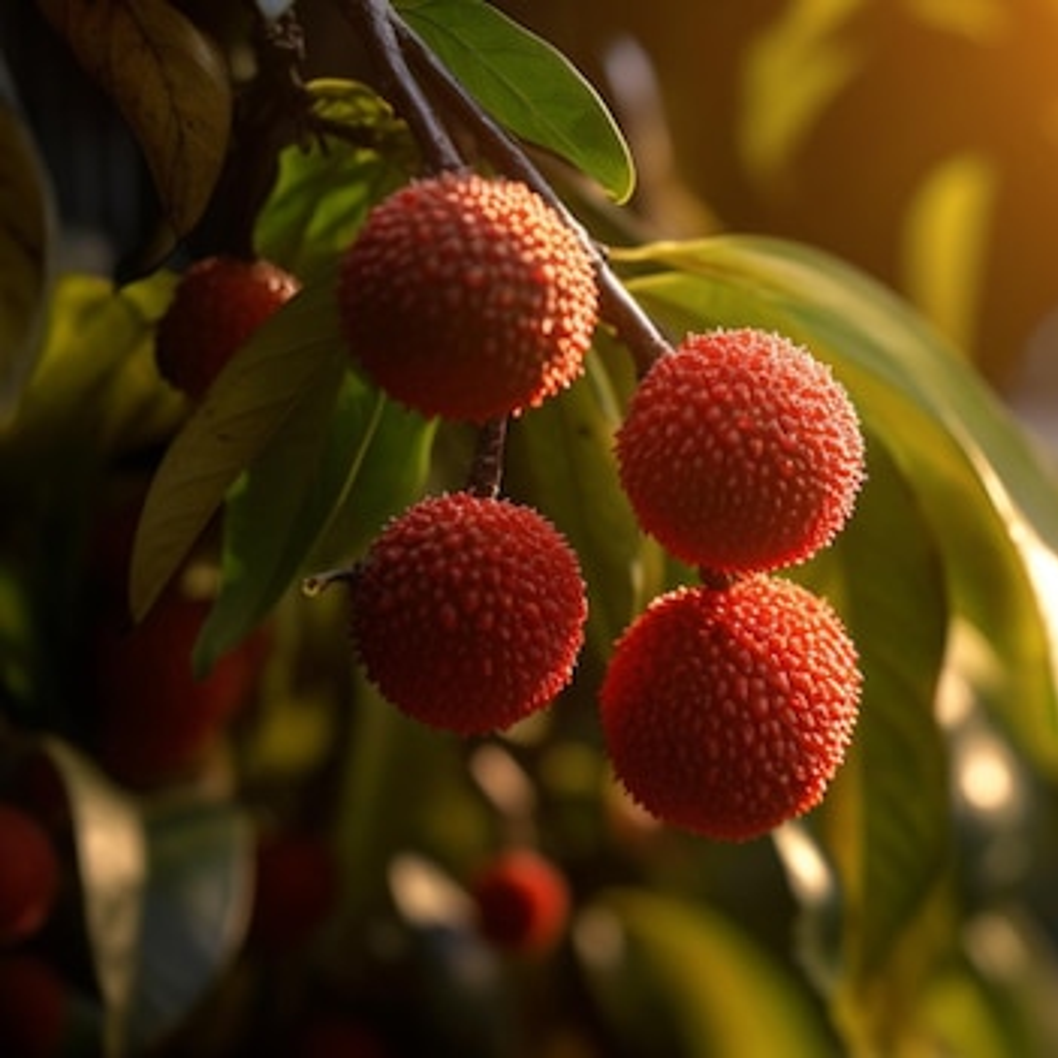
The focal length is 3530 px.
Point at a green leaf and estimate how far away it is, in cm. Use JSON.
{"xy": [963, 510], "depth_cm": 56.7}
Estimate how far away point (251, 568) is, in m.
0.457
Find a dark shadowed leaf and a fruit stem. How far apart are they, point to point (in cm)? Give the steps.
Dark shadowed leaf: pixel (236, 429), depth ≈ 44.6 cm
Fruit stem: pixel (538, 182), depth ≈ 42.8 cm
Offset across the image ≈ 5.0 cm
Depth offset = 44.6 - 42.8 = 1.8 cm
Straight-line distance = √(offset across the image² + depth offset²) = √(5.0² + 1.8²) = 5.3 cm
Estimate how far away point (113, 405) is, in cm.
57.3
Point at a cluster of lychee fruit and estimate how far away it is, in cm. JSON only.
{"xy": [685, 474], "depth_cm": 42.5}
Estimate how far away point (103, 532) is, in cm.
60.2
